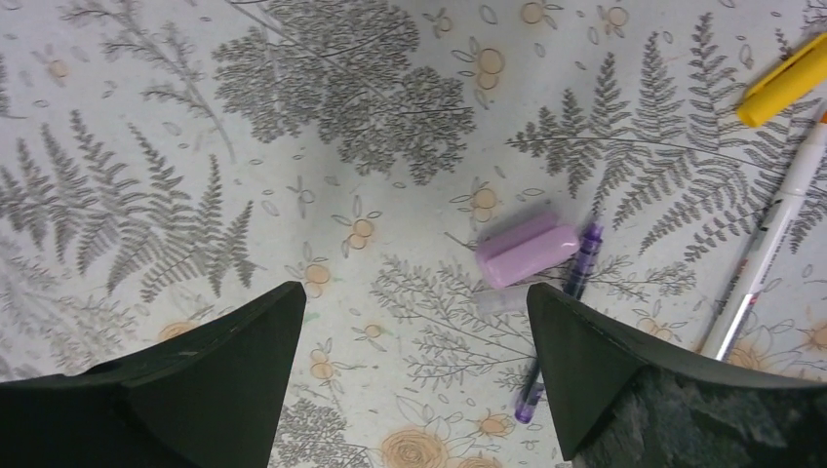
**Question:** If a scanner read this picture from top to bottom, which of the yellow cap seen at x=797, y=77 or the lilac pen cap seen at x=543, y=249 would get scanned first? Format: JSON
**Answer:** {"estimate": "the yellow cap"}

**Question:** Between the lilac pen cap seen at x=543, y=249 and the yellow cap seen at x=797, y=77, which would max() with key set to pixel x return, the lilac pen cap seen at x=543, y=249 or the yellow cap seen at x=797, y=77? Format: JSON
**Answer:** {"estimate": "the yellow cap"}

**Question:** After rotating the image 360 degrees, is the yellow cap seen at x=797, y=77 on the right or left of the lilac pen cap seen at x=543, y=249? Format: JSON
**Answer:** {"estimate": "right"}

